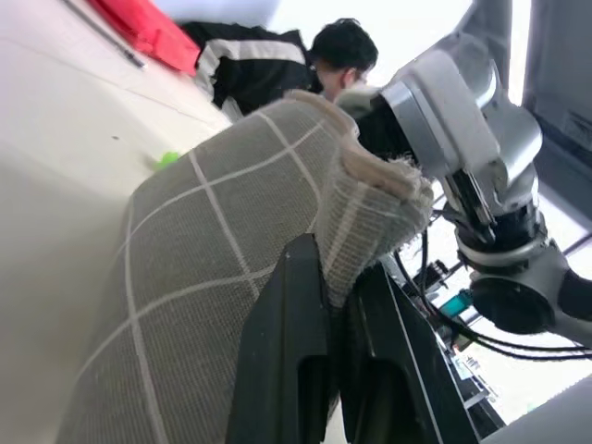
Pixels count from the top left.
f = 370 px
**Question:** how far the plaid fabric near x=223, y=232 from pixel x=297, y=296
(Unit: centimetres)
**Answer:** 6.6cm

**Question:** What distance separates the plaid fabric near x=223, y=232 from the camera, in centimetres?
**Answer:** 12.3cm

**Question:** How far is pixel x=335, y=264 from me, looking through this camera, in centimetres?
**Answer:** 6.8cm

**Question:** In this picture, how far from the camera is pixel x=297, y=296, in centimetres?
**Answer:** 6.3cm

**Question:** What is the depth value of pixel x=50, y=172, in centimetres?
**Answer:** 21.2cm

**Question:** Give me the range from the camera to pixel x=194, y=262. (Unit: centimetres)
**Answer:** 11.8cm

**Question:** Which is the more distant of pixel x=241, y=362 and pixel x=376, y=102?
**Answer:** pixel x=376, y=102

**Question:** Checking: how far is pixel x=313, y=142 from my camera right now, in centimetres?
**Answer:** 13.9cm

